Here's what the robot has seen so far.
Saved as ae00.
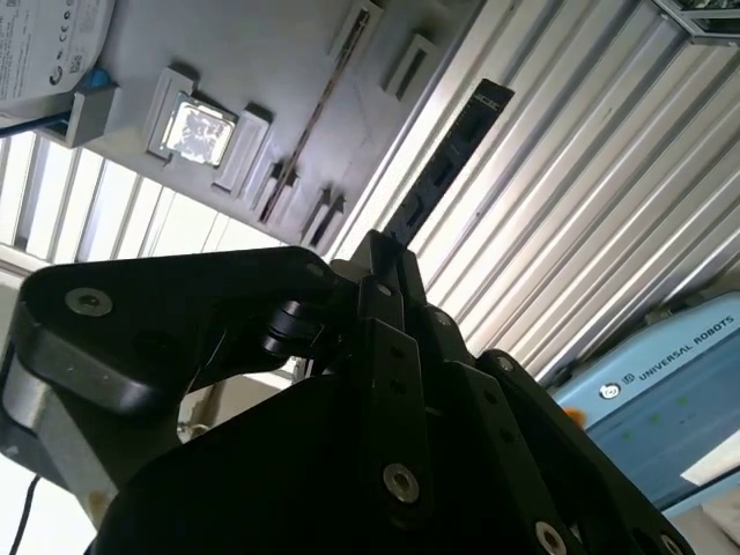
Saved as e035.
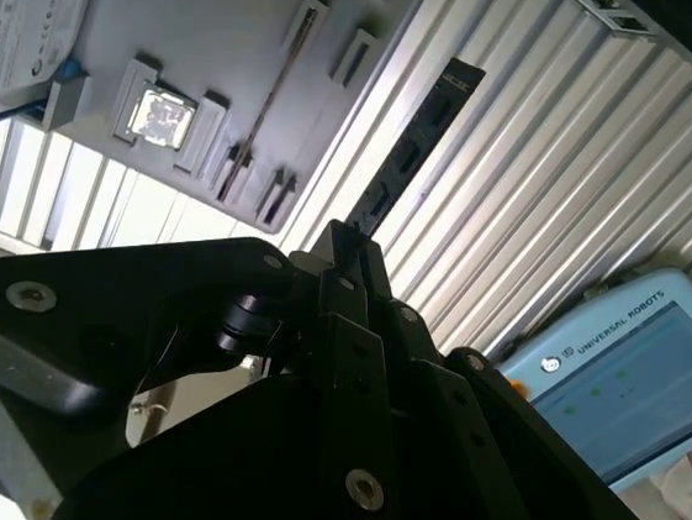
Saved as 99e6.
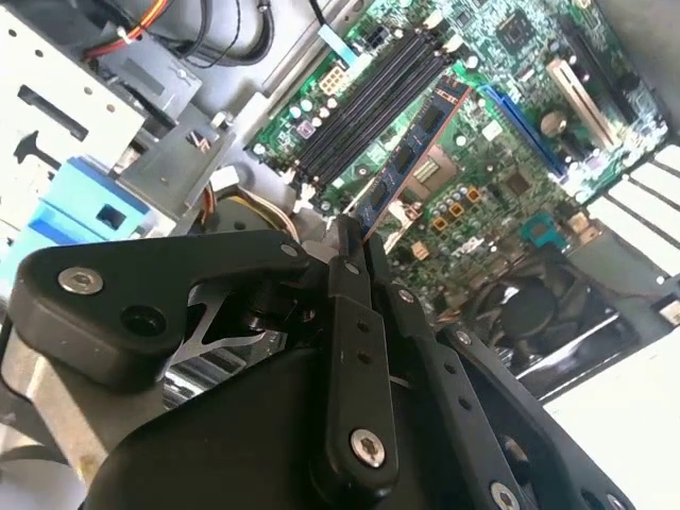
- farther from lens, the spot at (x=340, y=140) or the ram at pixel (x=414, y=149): spot at (x=340, y=140)
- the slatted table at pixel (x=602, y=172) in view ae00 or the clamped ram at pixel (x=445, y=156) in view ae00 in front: clamped ram
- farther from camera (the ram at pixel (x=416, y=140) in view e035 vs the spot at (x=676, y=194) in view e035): spot at (x=676, y=194) in view e035
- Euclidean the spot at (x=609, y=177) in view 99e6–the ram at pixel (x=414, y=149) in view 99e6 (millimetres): 298
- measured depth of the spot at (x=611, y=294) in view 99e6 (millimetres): 289
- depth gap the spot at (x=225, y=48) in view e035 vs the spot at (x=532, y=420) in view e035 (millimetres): 206
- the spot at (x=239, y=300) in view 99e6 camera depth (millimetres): 105
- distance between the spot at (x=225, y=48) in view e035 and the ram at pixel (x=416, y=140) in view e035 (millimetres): 218
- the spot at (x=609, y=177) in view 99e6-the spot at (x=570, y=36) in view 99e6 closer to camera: spot at (x=570, y=36) in view 99e6
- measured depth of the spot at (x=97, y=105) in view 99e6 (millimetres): 176
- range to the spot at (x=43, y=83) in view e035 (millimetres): 279
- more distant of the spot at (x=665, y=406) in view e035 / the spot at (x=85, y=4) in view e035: spot at (x=665, y=406) in view e035
